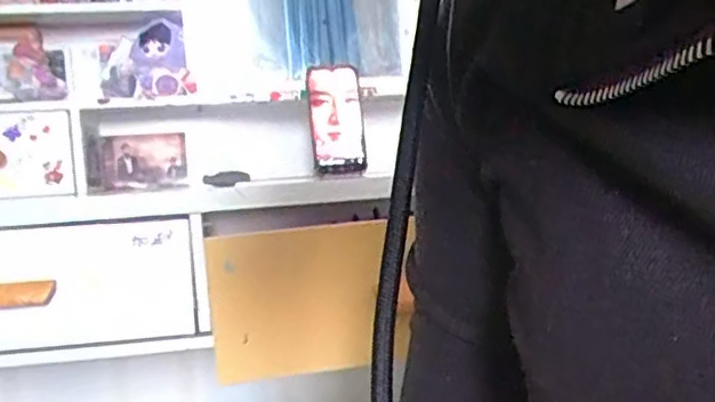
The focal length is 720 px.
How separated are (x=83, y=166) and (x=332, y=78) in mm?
379

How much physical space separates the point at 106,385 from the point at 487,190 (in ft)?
3.600

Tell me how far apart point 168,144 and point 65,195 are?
0.196 m

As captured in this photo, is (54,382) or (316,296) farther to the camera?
(54,382)

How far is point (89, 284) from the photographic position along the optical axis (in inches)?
30.93

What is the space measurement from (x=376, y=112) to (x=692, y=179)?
2.828ft

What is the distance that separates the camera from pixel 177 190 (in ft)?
3.637

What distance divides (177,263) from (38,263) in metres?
0.144

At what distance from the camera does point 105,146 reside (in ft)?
3.622

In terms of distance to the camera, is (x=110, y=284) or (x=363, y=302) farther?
(x=110, y=284)

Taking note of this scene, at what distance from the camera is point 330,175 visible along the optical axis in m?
1.004

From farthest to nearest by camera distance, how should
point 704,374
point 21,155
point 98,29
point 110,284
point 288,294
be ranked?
point 98,29 → point 21,155 → point 110,284 → point 288,294 → point 704,374

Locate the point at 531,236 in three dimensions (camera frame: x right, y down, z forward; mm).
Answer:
(56, 11, 229)

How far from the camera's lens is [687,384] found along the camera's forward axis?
17.5 centimetres

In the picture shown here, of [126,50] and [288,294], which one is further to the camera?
[126,50]

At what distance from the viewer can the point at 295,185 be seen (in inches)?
33.87

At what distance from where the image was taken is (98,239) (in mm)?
760

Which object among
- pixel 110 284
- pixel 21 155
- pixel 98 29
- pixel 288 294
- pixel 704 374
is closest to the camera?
pixel 704 374

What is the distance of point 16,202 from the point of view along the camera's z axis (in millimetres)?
955

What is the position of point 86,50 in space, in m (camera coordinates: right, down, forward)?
(-0.412, -0.228, 1.086)

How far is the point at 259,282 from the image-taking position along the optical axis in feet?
2.010

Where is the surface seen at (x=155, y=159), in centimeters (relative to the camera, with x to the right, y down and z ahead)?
(-31.4, -6.5, 111.3)
